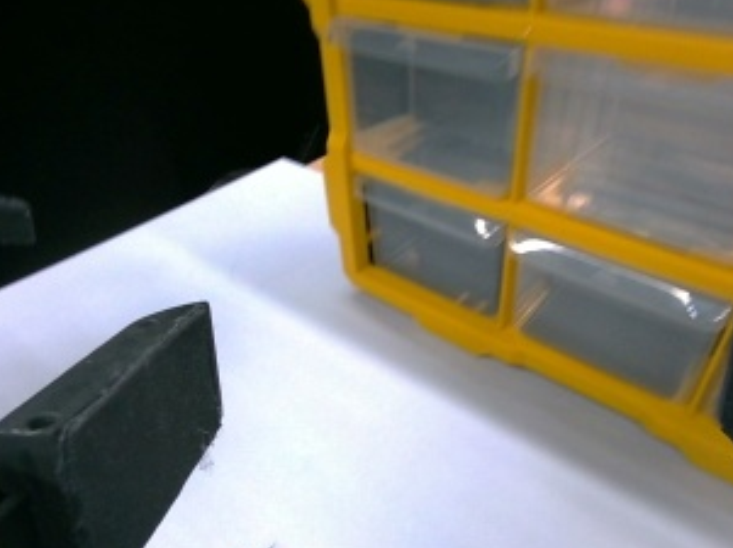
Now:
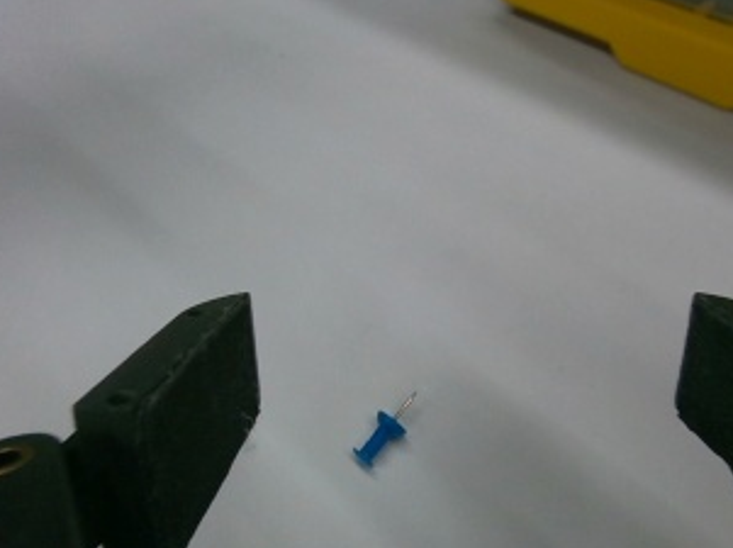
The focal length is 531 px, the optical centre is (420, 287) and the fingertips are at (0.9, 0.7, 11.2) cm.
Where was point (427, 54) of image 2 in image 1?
[307, 323]
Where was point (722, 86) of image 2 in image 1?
[471, 343]
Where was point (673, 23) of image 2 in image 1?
[440, 310]
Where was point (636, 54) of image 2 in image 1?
[427, 323]
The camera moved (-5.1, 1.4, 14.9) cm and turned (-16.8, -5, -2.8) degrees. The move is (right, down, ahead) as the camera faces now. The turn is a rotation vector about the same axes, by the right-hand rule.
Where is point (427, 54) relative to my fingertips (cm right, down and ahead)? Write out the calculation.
Same point in image 1: (307, 323)
Lens distortion: small
Without the rotation = (307, 323) rotated by (16.8, 5, 2.8) degrees = (355, 161)
Parallax in y = 161 − 54 = 107 px
Pixels from centre = 161 − 287 = -126 px
Depth = (focal length × move down − pixels from centre × move ahead) ÷ parallax = (531 × 1.4 − (-126) × 14.9) ÷ 107 = (743.4 − (-1877.4)) ÷ 107 = 2620.8 ÷ 107 = 24.5 cm
Right of the camera = (x − centre x) × depth ÷ focal length = (427 − 420) × 24.5 ÷ 531 = 0.3 cm
Down from the camera = (y − centre y) × depth ÷ focal length = (54 − 287) × 24.5 ÷ 531 = -10.8 cm
From the fingertips = (right, down, depth) − fingertips = (0.3, -10.8, 24.5) − (0.9, 0.7, 11.2) = (-0.6, -11.5, 13.3) cm
Is that point where the fingertips would close? no
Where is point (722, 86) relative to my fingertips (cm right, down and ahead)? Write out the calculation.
Same point in image 1: (471, 343)
Lens distortion: small
Without the rotation = (471, 343) rotated by (16.8, 5, 2.8) degrees = (520, 189)
Parallax in x = 520 − 722 = -202 px
Pixels from centre = 520 − 420 = 100 px
Depth = (focal length × move right − pixels from centre × move ahead) ÷ parallax = (531 × (-5.1) − 100 × 14.9) ÷ (-202) = (-2708.1 − 1490) ÷ (-202) = -4198.1 ÷ (-202) = 20.8 cm
Right of the camera ≈ 12.0 cm
Down from the camera ≈ -7.9 cm
From the fingertips = (right, down, depth) − fingertips = (12.0, -7.9, 20.8) − (0.9, 0.7, 11.2) = (11.1, -8.6, 9.6) cm
Is that point where the fingertips would close? no
